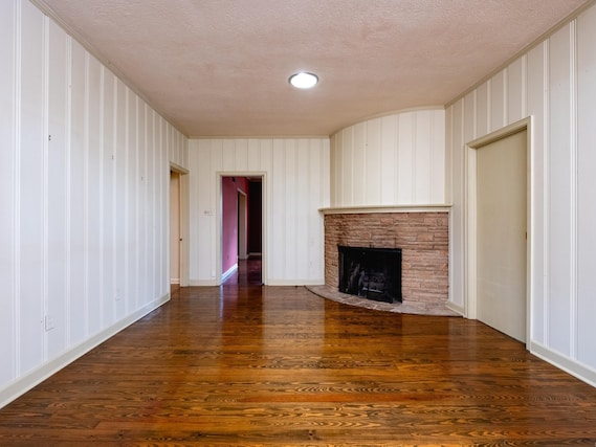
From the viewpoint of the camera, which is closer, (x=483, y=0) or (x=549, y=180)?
(x=483, y=0)

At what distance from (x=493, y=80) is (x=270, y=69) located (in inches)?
87.9

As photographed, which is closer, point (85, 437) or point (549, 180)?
point (85, 437)

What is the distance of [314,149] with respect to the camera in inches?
212

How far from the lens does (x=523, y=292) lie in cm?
290

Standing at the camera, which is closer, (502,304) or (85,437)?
(85,437)

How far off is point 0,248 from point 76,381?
3.43 feet

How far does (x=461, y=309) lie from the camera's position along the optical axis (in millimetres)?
3683

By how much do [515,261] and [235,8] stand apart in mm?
3280

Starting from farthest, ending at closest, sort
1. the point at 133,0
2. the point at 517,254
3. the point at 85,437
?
the point at 517,254, the point at 133,0, the point at 85,437

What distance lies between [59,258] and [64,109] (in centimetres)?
115

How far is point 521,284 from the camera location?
115 inches

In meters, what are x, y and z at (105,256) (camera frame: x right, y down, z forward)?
(-1.83, 0.32, 2.74)

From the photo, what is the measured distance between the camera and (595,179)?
213 cm

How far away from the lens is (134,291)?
330cm

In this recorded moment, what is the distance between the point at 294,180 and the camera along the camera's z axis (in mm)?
5371

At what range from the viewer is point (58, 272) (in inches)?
85.0

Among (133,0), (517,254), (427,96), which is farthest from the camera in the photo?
(427,96)

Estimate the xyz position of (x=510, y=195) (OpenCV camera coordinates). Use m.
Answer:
(2.08, -0.28, 3.04)

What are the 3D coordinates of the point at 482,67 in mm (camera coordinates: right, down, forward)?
(1784, -1517, 2995)

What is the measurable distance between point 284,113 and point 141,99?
1.80 m

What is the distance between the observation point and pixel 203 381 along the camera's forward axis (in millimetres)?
2076

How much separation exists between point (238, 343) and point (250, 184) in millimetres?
8764
